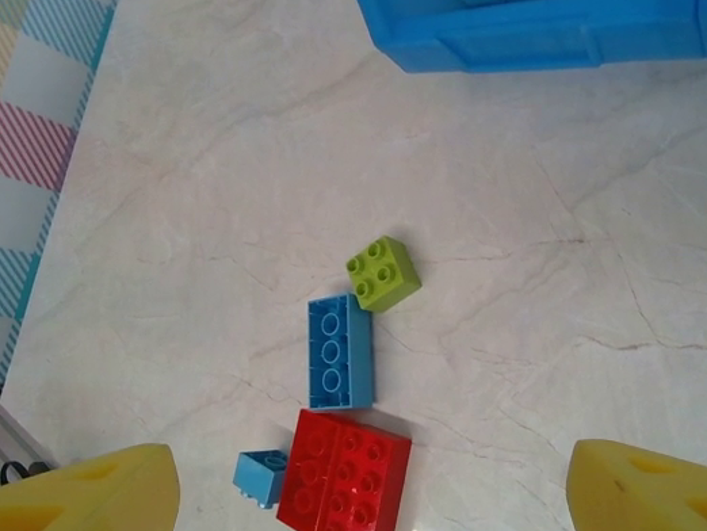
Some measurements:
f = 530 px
foreground pick, the spot at (462, 178) vs the spot at (203, 138) ... spot at (462, 178)
the spot at (294, 184) z distance from camera (inches) ... 15.2
the spot at (538, 125)/the spot at (224, 358) closer to camera ... spot at (538, 125)
the spot at (172, 263) camera depth (inches) ... 18.3
lens-to-spot at (325, 132) distance (inches) ... 14.8
